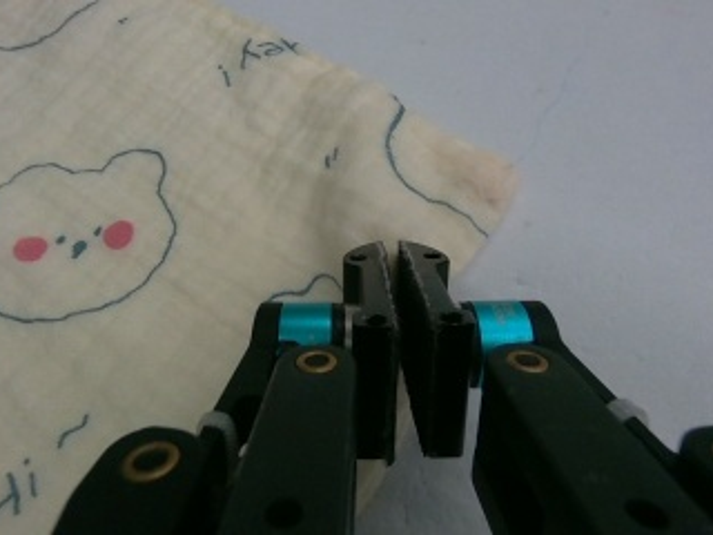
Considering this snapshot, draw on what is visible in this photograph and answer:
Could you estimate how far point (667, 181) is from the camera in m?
0.129

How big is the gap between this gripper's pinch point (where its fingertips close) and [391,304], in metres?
0.032

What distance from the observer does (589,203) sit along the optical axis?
4.96 inches

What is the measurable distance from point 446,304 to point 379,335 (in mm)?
12

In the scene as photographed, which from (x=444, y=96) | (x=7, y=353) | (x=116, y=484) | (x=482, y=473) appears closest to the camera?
(x=116, y=484)

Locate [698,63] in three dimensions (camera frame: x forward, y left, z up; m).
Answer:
(0.146, -0.101, 0.061)

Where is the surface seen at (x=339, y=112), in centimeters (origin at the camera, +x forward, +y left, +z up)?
(14.0, 0.5, 4.5)

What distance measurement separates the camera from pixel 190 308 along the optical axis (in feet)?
0.376

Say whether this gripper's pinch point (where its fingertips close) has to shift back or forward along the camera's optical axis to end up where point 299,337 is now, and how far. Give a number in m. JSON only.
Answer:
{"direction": "back", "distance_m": 0.034}

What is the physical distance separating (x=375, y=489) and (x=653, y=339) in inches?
2.77

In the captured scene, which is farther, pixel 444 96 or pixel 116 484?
pixel 444 96

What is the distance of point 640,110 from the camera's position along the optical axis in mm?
139

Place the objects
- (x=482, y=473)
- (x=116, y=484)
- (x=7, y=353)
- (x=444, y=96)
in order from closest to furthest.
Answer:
(x=116, y=484) → (x=482, y=473) → (x=7, y=353) → (x=444, y=96)

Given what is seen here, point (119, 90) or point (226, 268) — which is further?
point (119, 90)

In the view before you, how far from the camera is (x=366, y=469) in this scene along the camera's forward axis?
9.8 centimetres

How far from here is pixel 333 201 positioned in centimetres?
12.7

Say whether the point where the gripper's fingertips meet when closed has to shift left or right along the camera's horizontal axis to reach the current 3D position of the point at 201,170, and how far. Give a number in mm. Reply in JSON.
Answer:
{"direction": "left", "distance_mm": 48}

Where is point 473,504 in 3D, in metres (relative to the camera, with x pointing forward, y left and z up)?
(0.096, -0.023, -0.047)

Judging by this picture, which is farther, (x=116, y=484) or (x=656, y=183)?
(x=656, y=183)

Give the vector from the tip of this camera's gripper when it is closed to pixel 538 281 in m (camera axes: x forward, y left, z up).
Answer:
(0.004, -0.038, 0.005)

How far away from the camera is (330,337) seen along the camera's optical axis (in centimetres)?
7.9

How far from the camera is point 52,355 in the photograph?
0.110 metres

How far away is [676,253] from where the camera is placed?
12.0 cm

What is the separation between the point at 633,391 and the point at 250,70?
0.134 meters

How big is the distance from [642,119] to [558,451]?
0.119m

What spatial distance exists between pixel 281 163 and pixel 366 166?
0.023 meters
